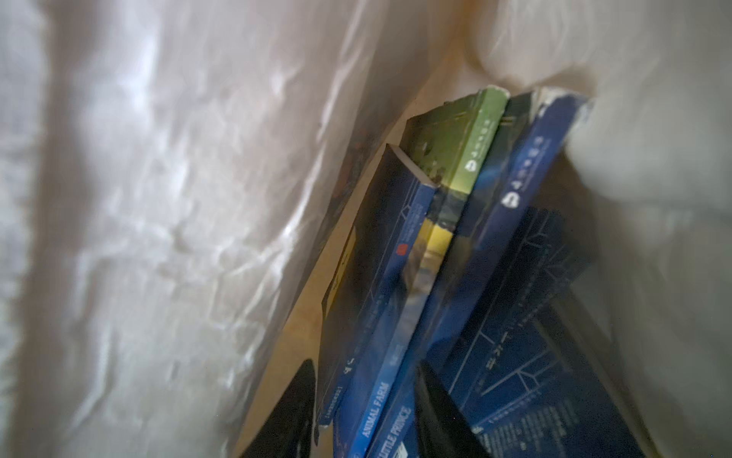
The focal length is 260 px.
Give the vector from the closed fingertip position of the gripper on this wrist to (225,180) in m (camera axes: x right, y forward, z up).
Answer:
(-0.031, -0.039, 0.060)

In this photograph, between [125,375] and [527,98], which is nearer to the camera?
[125,375]

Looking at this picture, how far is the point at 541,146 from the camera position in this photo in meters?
0.077

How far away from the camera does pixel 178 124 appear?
0.165 ft

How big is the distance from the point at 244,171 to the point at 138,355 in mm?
45

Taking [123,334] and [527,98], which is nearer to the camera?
[123,334]

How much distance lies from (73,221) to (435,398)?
95 mm

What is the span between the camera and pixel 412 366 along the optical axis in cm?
11.6

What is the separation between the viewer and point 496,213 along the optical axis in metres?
0.088

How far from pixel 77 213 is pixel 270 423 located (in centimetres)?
5.9

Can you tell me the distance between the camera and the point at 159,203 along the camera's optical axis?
53mm

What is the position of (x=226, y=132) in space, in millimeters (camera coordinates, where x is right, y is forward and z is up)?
(-29, 54, 18)

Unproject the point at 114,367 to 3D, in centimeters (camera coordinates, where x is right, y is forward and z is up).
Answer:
(-5.4, 5.6, -2.9)

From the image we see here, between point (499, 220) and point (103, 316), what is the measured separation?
10.8 cm

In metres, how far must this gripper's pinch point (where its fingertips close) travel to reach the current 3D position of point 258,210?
0.069

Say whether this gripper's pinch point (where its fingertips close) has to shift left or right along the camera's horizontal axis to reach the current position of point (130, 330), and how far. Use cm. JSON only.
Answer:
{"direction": "left", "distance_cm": 5.0}

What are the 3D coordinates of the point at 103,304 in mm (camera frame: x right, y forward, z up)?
(-51, 50, -14)

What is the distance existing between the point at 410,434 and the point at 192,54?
157 mm

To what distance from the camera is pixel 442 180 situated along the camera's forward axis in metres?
0.111

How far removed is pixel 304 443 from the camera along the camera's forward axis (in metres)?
0.076

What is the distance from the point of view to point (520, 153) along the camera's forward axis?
0.080 m

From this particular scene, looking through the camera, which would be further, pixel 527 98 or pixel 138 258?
pixel 527 98

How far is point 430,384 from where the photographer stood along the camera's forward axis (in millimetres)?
80
